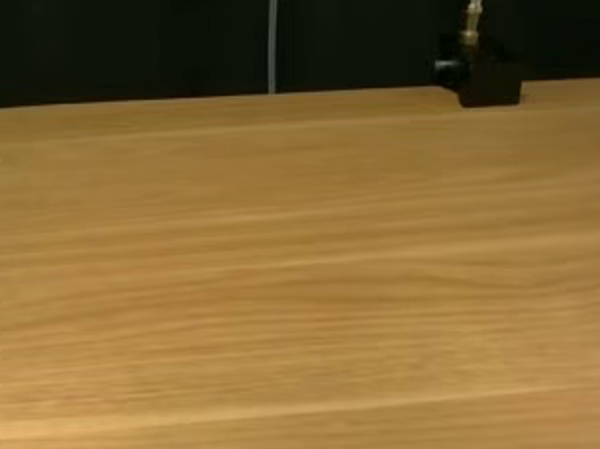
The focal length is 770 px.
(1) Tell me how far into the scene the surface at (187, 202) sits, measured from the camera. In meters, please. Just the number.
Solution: 0.460
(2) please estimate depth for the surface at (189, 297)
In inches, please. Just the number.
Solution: 14.9
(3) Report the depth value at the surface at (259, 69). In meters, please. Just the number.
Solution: 0.700
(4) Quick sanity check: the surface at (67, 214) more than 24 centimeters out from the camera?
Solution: yep
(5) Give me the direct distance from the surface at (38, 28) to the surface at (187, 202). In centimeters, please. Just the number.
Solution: 28.8
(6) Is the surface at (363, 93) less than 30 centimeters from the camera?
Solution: nope
